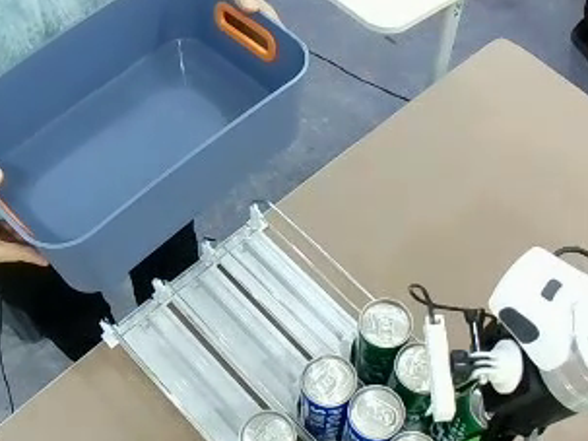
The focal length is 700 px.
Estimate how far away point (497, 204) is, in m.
0.877
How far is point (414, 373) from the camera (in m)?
0.629
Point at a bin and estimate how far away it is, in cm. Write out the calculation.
Location: (117, 127)
Opposite edges: (11, 216), (263, 17)
Size in pixels = √((263 − 11)² + (216 − 17)²) = 321 px
Actual size ≈ 29.6 cm
Depth = focal length × actual size / size in pixels = 700 × 29.6 / 321 = 64.5 cm
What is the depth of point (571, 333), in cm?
44.6
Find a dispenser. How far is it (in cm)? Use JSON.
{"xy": [216, 305], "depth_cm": 81.3}
